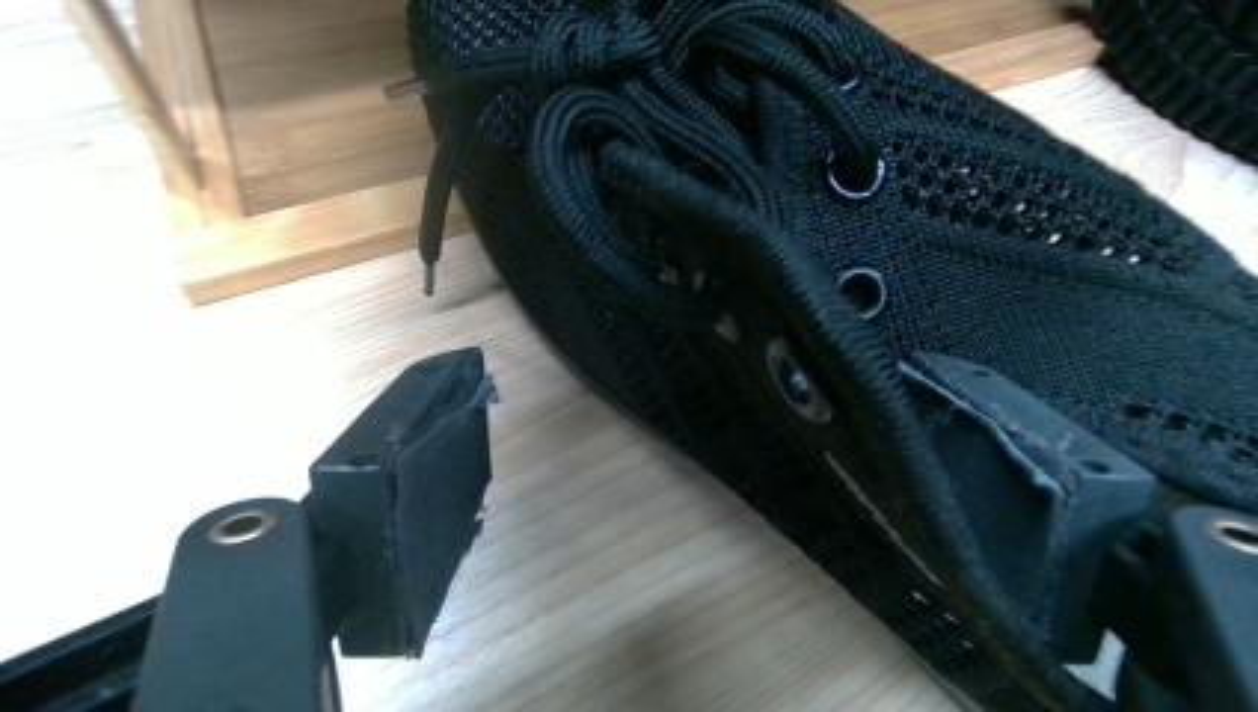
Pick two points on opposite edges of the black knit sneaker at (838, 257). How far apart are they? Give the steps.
Actual size ≈ 10.2 cm
Endpoints: (683, 447), (974, 91)
Apparent size = √((974 − 683)² + (447 − 91)²) = 460 px
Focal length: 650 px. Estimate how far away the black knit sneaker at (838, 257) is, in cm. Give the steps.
Distance from the camera = focal length × actual size / apparent size = 650 × 10.2 / 460 = 14.4 cm
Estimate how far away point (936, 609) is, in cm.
11.2
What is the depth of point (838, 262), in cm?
12.8
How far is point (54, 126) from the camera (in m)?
0.213
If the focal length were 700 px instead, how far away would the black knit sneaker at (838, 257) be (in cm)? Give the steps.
Distance from the camera = focal length × actual size / apparent size = 700 × 10.2 / 460 = 15.5 cm
